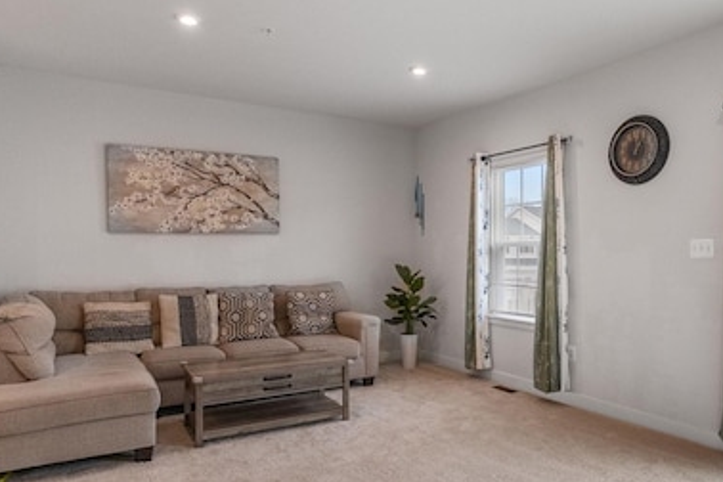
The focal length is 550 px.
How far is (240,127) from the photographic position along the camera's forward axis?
564 centimetres

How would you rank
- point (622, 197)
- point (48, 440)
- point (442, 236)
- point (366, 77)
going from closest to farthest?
1. point (48, 440)
2. point (622, 197)
3. point (366, 77)
4. point (442, 236)

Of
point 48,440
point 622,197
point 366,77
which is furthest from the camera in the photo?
point 366,77

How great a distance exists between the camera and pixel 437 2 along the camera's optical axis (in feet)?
10.6

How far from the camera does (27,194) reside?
16.1 feet

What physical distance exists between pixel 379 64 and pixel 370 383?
2838mm

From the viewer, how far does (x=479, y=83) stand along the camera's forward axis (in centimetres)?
474

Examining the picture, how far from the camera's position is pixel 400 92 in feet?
16.8

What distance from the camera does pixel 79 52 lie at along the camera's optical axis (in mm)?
4383

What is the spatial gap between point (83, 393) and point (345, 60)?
2.83m

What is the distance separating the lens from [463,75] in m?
4.55

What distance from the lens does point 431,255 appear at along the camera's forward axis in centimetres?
621

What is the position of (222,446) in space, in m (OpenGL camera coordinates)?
(-0.87, -1.33, -3.68)

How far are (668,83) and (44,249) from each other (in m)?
5.04

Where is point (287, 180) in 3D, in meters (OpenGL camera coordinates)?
(-0.72, 0.62, -5.86)

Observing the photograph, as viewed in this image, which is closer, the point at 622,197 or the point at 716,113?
the point at 716,113

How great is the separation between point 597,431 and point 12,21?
185 inches

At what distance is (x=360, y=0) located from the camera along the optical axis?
3.26 meters

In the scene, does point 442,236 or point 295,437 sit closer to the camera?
point 295,437

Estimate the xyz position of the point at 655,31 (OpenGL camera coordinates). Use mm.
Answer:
(1948, 1389, -3446)

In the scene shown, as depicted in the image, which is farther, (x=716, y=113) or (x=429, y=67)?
(x=429, y=67)

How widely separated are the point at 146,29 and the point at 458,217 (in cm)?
329

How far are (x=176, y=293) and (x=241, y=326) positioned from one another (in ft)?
2.04
